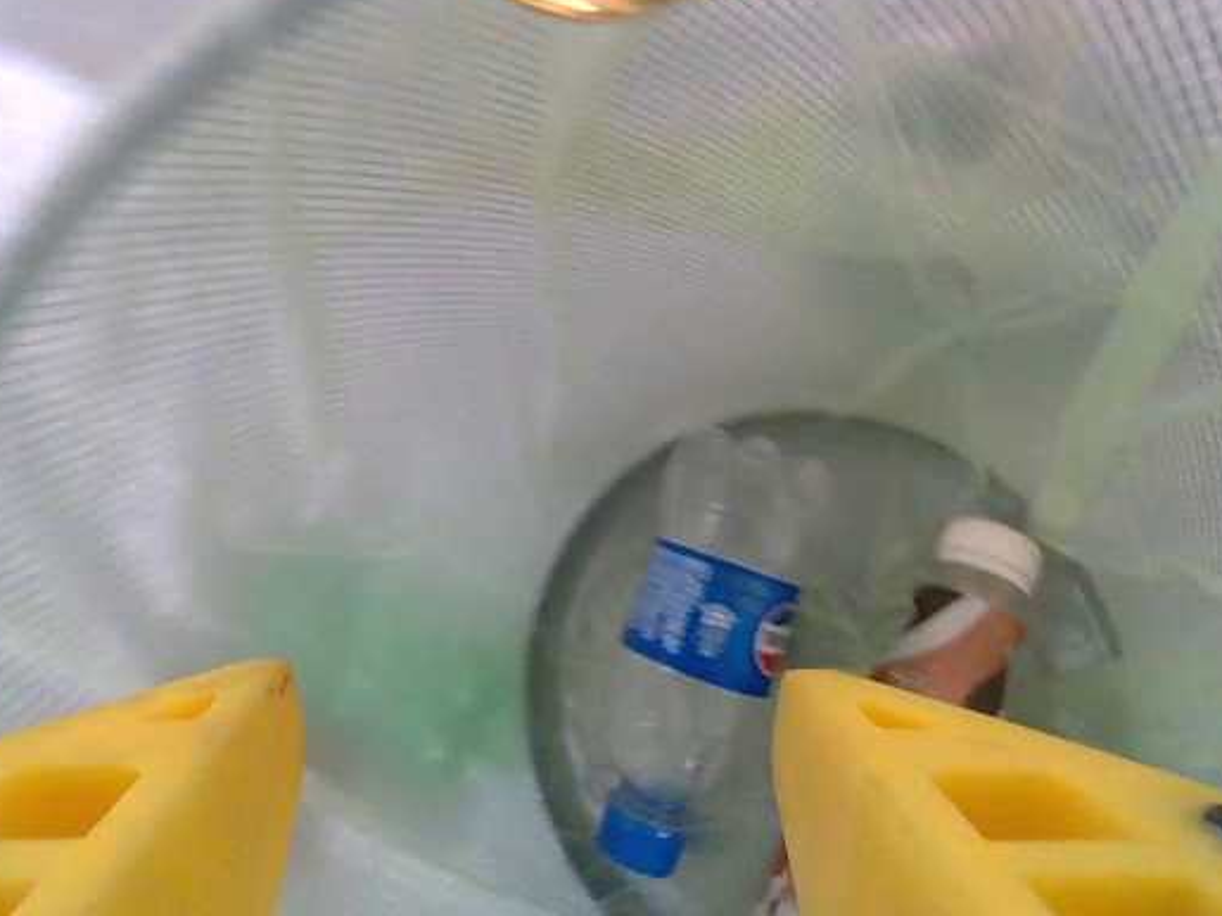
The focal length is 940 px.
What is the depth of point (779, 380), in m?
0.341
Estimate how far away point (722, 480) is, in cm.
34.1
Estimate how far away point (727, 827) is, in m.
0.331
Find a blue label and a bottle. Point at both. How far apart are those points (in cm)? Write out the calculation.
Blue label: at (710, 618), depth ≈ 32.0 cm
Bottle: at (964, 632), depth ≈ 30.7 cm
Difference across the image ≈ 8.2 cm
Depth difference = 32.0 - 30.7 = 1.3 cm
Distance = sqrt(difference across the image^2 + depth difference^2) = sqrt(8.2^2 + 1.3^2) = 8.3 cm
